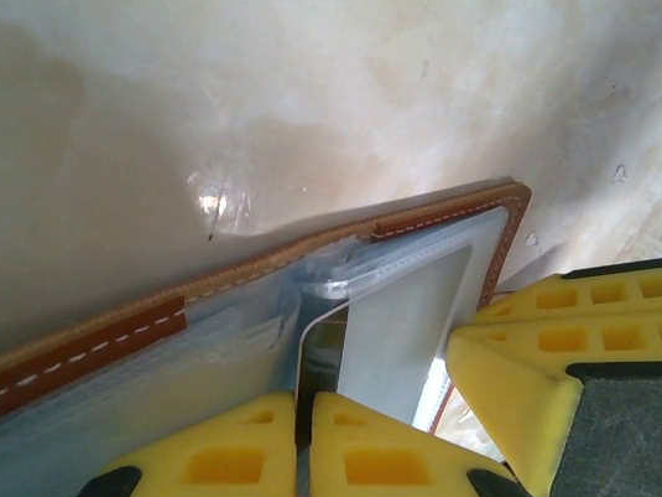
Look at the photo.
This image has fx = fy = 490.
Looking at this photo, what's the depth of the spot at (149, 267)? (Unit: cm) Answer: 7.0 centimetres.
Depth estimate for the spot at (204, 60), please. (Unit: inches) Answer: 2.3 inches.
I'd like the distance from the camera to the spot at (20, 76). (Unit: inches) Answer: 1.9 inches.
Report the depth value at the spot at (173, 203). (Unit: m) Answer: 0.067 metres.
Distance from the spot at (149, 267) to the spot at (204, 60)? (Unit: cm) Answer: 3.0 centimetres.
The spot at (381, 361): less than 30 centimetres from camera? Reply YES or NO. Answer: YES.
